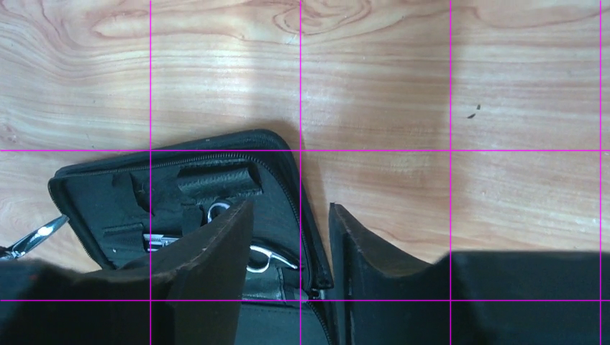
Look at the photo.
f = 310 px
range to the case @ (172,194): 20.9 centimetres.
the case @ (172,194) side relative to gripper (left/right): Left.
